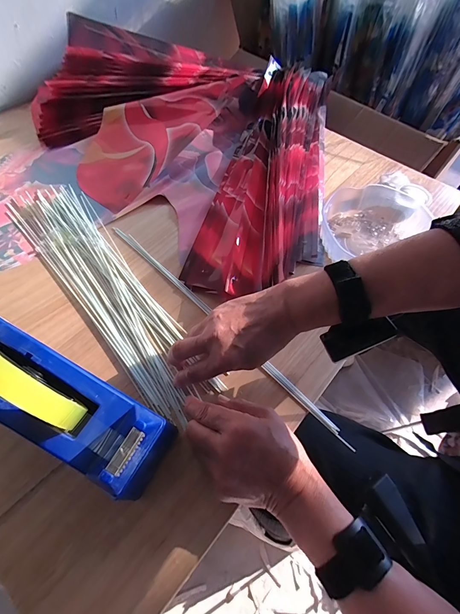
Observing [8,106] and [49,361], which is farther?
[8,106]

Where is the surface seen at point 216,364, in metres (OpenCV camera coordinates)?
(-0.012, 0.054, 0.279)

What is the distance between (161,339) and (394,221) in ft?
1.320

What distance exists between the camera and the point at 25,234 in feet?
1.425

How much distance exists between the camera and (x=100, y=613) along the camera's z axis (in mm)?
244

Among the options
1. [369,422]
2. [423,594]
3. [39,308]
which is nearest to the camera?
[423,594]

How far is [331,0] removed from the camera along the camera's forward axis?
30.68 inches

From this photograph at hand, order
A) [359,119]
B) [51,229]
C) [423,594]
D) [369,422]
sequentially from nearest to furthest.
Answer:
[423,594] < [51,229] < [359,119] < [369,422]

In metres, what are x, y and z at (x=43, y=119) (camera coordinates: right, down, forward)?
(-0.358, -0.360, 0.572)

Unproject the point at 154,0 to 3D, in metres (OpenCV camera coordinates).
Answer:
(-0.176, -0.716, 0.694)

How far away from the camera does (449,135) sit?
0.693 m

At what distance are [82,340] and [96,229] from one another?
0.177 meters

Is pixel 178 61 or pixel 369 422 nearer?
pixel 178 61

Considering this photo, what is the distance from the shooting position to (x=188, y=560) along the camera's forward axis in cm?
25.8

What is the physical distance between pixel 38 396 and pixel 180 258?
0.850 ft

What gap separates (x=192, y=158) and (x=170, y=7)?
49.8cm

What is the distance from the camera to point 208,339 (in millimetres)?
284

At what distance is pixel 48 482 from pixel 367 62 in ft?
3.894

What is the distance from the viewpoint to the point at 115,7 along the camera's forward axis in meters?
0.632

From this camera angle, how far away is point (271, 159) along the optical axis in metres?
0.489

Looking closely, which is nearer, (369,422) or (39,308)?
(39,308)

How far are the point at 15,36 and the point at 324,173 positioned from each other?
0.618 metres

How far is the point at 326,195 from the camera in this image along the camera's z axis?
503mm
